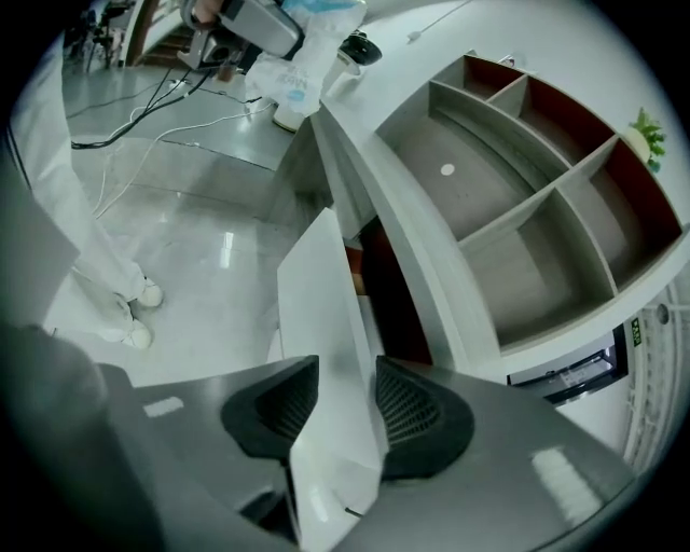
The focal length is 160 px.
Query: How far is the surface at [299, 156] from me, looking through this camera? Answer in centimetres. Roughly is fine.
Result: approx. 62 centimetres
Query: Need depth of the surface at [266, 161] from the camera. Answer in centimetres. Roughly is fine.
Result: approx. 76 centimetres
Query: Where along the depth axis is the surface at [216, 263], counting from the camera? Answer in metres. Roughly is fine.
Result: approx. 0.66 metres
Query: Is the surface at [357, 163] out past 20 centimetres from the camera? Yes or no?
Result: no
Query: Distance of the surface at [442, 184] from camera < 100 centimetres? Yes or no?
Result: yes
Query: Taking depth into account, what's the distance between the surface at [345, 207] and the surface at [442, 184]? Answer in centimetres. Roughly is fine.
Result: approx. 49 centimetres
